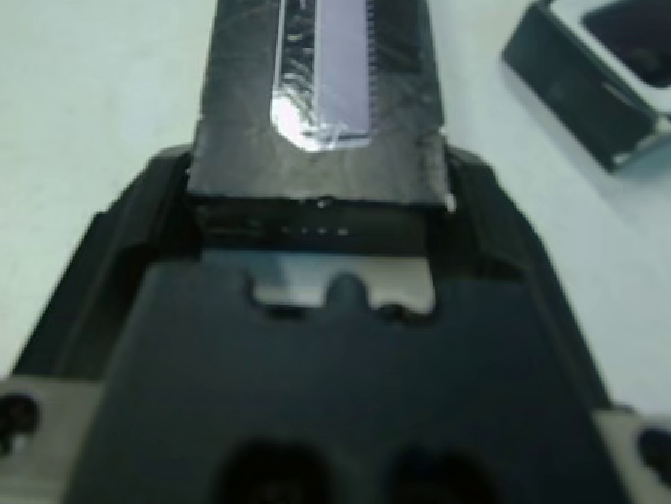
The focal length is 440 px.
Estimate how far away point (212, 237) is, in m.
0.101
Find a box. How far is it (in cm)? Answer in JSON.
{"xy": [319, 153], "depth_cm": 9.2}
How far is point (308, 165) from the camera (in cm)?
9.1
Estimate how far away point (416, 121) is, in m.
0.097
